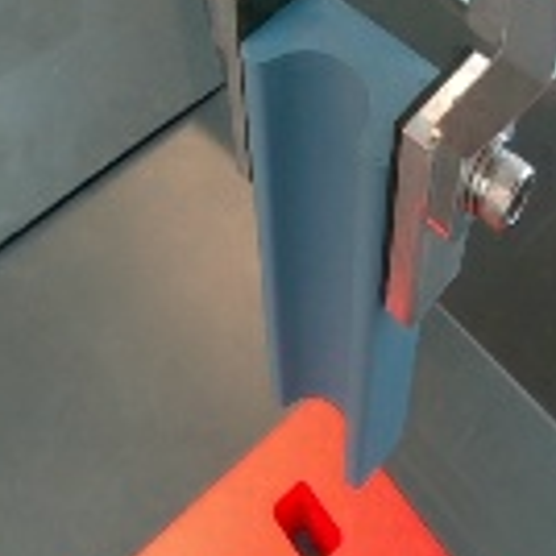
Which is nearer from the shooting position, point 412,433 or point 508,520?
point 508,520

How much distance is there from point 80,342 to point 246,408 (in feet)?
0.41

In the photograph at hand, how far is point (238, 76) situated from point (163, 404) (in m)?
0.32

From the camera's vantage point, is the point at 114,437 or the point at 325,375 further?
the point at 114,437

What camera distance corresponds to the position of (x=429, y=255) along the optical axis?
124 millimetres

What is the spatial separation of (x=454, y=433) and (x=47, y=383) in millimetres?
278

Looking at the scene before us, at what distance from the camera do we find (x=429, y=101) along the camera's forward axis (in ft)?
0.37

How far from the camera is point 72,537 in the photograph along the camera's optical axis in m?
0.39

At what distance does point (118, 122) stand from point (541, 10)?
1.607 feet

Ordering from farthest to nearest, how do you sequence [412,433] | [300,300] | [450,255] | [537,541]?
[412,433] → [537,541] → [300,300] → [450,255]

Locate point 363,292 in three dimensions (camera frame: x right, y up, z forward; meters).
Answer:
(0.018, -0.002, 0.136)

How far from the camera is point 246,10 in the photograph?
0.13 meters

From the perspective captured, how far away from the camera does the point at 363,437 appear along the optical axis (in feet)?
0.55

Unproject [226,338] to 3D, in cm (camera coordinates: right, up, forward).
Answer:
(-3.7, -3.3, 46.4)

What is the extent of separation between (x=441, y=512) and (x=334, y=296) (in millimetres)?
268

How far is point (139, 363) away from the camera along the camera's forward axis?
1.492 feet

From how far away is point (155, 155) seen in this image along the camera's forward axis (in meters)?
0.56

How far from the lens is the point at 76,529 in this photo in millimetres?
396

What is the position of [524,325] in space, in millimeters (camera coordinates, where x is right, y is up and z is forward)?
(162, -24, 417)

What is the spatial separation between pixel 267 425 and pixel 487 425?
14.9 centimetres

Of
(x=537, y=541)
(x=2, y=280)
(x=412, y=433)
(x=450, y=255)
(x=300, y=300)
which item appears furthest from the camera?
(x=2, y=280)

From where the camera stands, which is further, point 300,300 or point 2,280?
point 2,280

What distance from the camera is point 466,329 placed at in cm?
46.3
